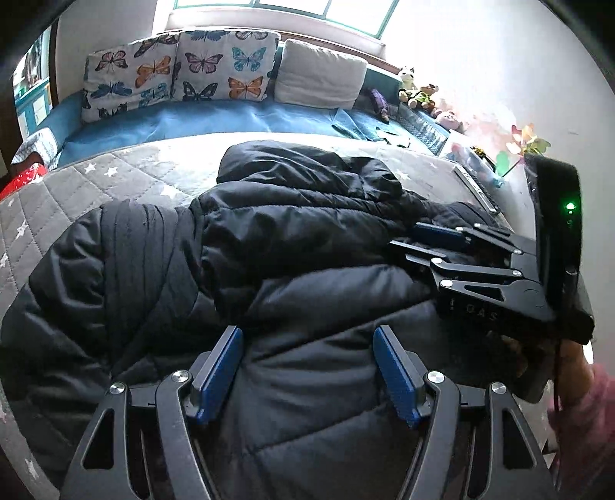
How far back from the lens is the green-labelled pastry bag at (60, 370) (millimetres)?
no green-labelled pastry bag visible
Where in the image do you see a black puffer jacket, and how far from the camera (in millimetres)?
(277, 239), 133 millimetres
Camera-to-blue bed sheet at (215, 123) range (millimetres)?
1000
